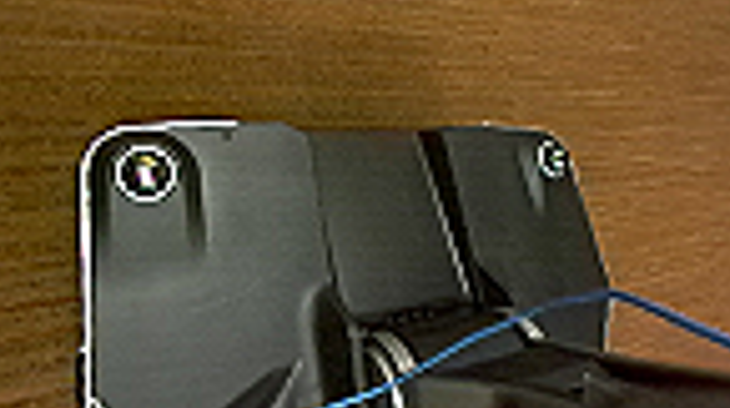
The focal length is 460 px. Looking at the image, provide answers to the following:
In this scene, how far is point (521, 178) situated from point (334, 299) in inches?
13.04

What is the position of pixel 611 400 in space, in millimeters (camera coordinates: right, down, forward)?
(120, 96, 225)

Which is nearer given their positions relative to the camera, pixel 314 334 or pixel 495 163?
pixel 314 334

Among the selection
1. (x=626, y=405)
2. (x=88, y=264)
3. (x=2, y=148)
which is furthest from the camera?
(x=2, y=148)

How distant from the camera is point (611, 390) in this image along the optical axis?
24.0cm

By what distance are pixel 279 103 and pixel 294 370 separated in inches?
15.67

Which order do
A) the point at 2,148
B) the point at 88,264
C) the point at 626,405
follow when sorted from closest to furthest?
the point at 626,405 < the point at 88,264 < the point at 2,148

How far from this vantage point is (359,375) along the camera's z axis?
43.4 centimetres

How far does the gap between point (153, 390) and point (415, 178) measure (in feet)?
1.278

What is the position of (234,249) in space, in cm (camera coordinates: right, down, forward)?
(-13.2, 4.6, 46.4)

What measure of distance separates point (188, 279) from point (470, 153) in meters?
0.388

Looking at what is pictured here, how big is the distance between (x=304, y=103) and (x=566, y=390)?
497 mm

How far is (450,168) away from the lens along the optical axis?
60.4cm

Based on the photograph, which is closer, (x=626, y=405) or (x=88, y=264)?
(x=626, y=405)

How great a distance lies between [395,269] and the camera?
55.7 cm

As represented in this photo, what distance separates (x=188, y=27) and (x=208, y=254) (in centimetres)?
43.5

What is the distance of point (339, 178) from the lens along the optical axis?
0.577 m

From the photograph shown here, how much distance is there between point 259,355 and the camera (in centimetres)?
44.6

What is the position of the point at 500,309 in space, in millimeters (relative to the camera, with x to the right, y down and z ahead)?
(146, 113, 494)

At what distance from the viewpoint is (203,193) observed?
0.466 metres

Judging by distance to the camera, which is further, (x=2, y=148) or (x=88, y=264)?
(x=2, y=148)

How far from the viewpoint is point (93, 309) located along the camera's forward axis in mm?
408

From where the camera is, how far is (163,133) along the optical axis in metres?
0.460
